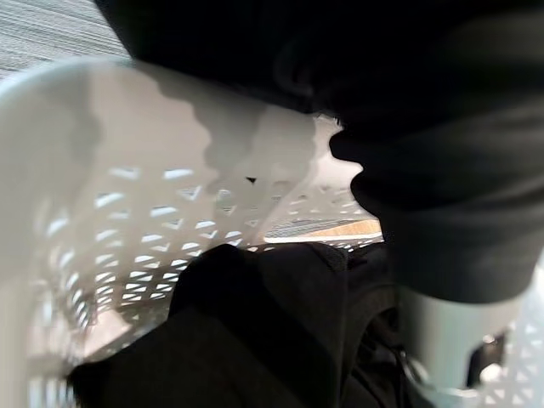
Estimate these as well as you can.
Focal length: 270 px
The additional distance from the camera to the point at (116, 216), beyond the point at (133, 94), is 5 cm.
The scene depth at the point at (512, 154) is 5 cm.
The straight-line distance between the point at (152, 374) and the point at (116, 216) is 6 cm.
Comparing how far the point at (213, 152) and the point at (92, 220) are from the camera, the farther is the point at (92, 220).
The camera is separated from the point at (246, 150) by 9 cm.
